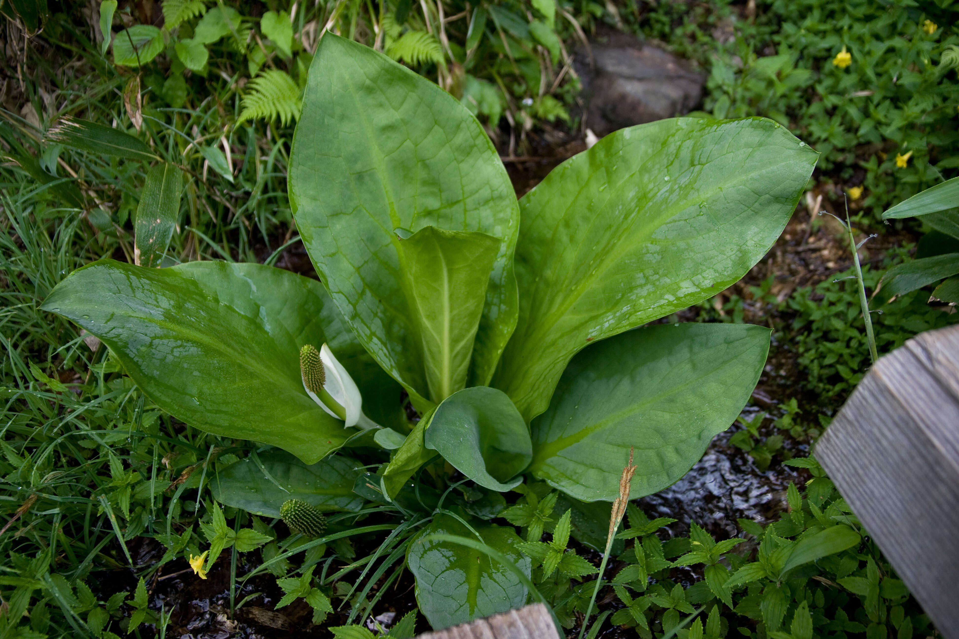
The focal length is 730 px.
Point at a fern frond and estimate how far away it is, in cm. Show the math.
Location: (271, 98)
Edges: (243, 106), (299, 89)
Apparent span = √((299 − 243)² + (106 − 89)²) = 59 px
Real span ≈ 8.2 cm
Depth = focal length × real span ÷ apparent span = 730 × 8.2 ÷ 59 = 101.5 cm
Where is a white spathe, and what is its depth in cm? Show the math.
Location: (341, 392)
Edges: (319, 350), (363, 428)
Apparent span = √((363 − 319)² + (428 − 350)²) = 90 px
Real span ≈ 9.0 cm
Depth = focal length × real span ÷ apparent span = 730 × 9.0 ÷ 90 = 73.0 cm
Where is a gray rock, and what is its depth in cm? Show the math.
Location: (634, 82)
Edges: (579, 76), (702, 90)
Apparent span = √((702 − 579)² + (90 − 76)²) = 124 px
Real span ≈ 22.8 cm
Depth = focal length × real span ÷ apparent span = 730 × 22.8 ÷ 124 = 134.2 cm
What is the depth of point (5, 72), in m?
1.034
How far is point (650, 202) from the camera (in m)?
0.726
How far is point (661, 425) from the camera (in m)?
0.691
